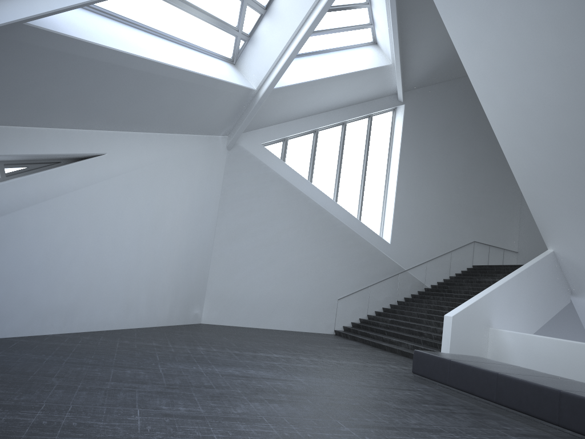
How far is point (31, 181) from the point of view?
28.2 feet

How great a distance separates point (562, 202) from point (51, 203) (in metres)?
12.6

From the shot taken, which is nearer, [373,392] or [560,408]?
[560,408]

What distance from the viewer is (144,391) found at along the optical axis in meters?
5.82

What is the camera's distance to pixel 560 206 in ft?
46.2

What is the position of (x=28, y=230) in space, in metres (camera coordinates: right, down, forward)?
(-4.44, 0.19, 8.51)

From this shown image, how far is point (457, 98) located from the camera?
75.3 feet

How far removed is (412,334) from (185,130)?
907 cm

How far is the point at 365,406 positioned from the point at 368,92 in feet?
48.1

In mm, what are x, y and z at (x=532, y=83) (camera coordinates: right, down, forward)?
(5433, -3069, 11458)

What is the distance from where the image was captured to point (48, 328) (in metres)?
9.20

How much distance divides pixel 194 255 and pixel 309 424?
9.99 m

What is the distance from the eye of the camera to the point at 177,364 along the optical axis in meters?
7.90

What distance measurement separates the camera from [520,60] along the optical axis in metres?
11.3

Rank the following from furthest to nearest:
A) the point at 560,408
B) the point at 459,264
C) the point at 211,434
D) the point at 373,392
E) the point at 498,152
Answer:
1. the point at 498,152
2. the point at 459,264
3. the point at 373,392
4. the point at 560,408
5. the point at 211,434

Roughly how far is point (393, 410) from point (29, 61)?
23.4 feet

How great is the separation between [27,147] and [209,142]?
6.84m

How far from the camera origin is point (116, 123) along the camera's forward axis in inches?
421

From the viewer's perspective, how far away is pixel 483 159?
77.9 feet

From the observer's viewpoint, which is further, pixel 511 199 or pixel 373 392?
pixel 511 199

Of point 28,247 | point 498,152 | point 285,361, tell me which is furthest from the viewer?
point 498,152

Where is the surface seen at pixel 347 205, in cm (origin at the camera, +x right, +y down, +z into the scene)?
(214, -55, 1988)

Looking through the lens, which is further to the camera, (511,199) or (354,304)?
(511,199)
